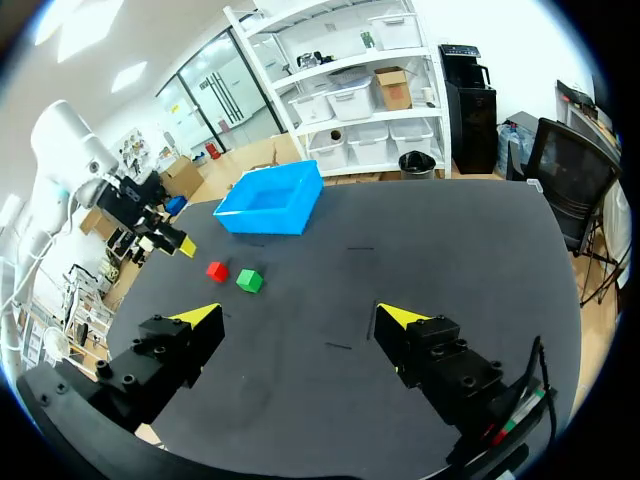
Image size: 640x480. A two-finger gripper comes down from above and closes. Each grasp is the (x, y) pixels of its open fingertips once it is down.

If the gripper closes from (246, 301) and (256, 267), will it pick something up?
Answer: Yes

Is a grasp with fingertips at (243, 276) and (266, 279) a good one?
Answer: Yes

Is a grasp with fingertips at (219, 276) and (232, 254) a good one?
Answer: No

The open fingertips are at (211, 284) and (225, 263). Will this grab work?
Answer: Yes

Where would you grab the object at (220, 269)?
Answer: [[211, 283], [228, 263]]

